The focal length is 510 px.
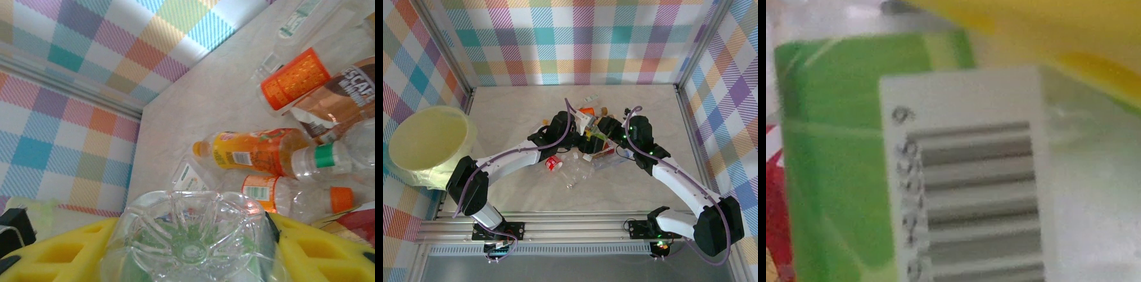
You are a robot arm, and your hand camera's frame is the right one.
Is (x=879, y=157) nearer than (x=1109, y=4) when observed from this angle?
No

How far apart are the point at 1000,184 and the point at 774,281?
18.0 cm

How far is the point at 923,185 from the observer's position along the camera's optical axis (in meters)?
0.057

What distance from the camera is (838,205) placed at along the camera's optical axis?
58mm

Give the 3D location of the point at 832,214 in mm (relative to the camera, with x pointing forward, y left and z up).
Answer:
(59, 14, -8)

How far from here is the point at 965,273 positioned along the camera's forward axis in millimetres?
61

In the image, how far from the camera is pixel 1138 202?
5.7 centimetres

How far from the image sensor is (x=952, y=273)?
0.061 meters

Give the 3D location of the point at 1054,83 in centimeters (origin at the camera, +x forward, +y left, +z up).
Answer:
(5.5, -1.1, 0.6)

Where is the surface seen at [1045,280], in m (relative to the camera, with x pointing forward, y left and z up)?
(0.060, -0.011, -0.017)

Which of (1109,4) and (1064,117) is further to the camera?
(1064,117)

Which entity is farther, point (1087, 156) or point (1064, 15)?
point (1087, 156)

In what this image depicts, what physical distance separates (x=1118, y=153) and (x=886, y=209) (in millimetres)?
27

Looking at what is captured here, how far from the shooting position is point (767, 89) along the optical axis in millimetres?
307

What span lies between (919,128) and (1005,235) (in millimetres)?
16

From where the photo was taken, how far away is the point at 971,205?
6.1 centimetres

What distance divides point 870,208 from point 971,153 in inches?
0.50

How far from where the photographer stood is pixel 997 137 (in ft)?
0.185

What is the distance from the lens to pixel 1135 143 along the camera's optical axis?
0.056 meters
